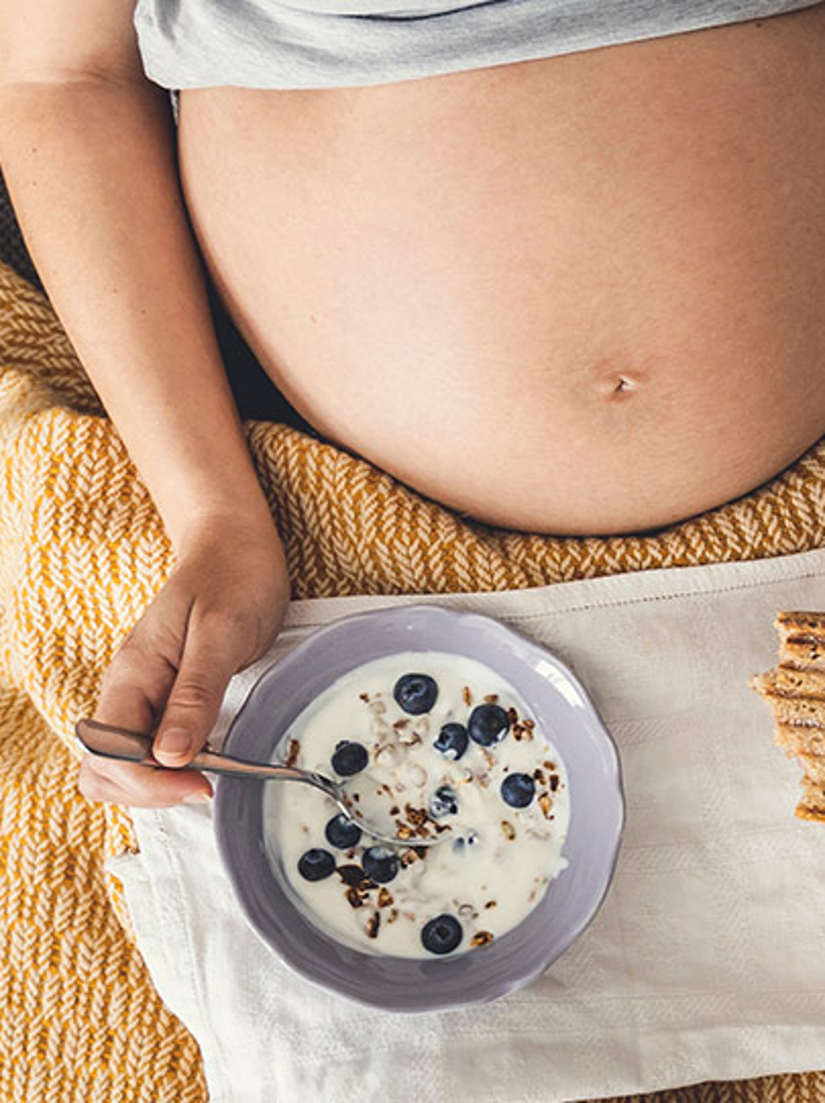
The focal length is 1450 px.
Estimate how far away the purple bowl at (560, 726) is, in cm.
82.3
